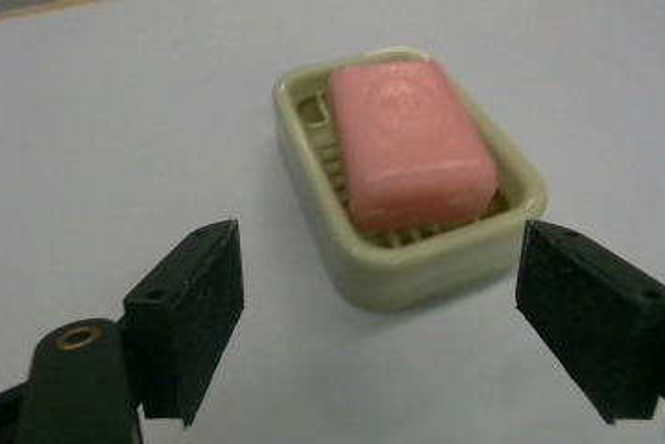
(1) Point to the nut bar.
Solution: This photo doesn't show any nut bar.
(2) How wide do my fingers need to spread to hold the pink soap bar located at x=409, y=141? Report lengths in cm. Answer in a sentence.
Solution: The real-world width of the pink soap bar located at x=409, y=141 is close to 5.1 centimeters.
